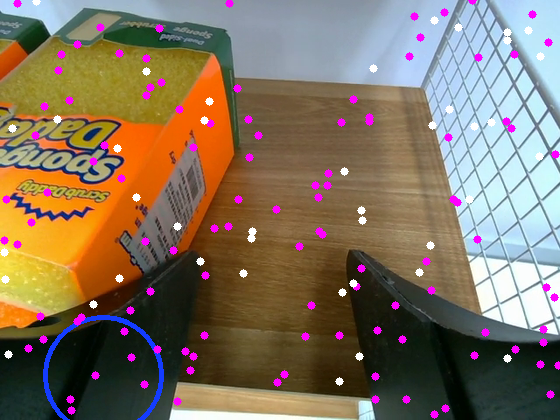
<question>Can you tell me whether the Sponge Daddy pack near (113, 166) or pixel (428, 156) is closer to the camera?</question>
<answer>Sponge Daddy pack near (113, 166)</answer>
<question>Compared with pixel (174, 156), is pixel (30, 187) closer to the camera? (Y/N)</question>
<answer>Y</answer>
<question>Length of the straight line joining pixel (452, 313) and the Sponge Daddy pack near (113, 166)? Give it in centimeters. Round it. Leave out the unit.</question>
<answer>10</answer>
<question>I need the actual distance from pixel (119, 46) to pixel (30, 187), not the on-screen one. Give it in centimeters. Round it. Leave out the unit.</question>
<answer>7</answer>
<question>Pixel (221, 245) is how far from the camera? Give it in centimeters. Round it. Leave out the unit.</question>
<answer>16</answer>
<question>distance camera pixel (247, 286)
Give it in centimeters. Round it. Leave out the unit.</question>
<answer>15</answer>
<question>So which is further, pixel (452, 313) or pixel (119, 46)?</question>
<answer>pixel (119, 46)</answer>
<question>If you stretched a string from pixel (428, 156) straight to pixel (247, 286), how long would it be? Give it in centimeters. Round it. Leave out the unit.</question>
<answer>12</answer>
